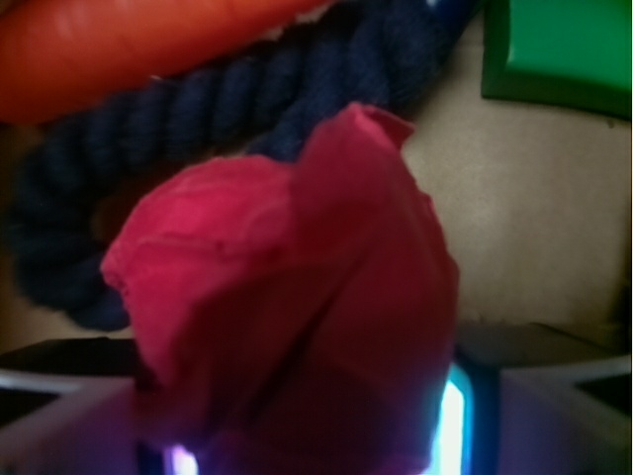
Question: Does point (564, 260) fall at a range of less than 1.3 inches from the camera?
Answer: No.

Question: How far apart, point to point, are point (484, 128) and point (32, 322) in inches? Answer in a sentence.
Answer: Point (32, 322) lies at a distance from point (484, 128) of about 5.6 inches.

Question: Give the depth of point (284, 91) relative to the camera. [inches] Answer in a sentence.
Answer: The camera sees point (284, 91) at a depth of 3.2 inches.

Question: Along the viewing direction, how far away is point (468, 193) in inches? Answer in a sentence.
Answer: From where the picture was taken, point (468, 193) is about 3.4 inches away.

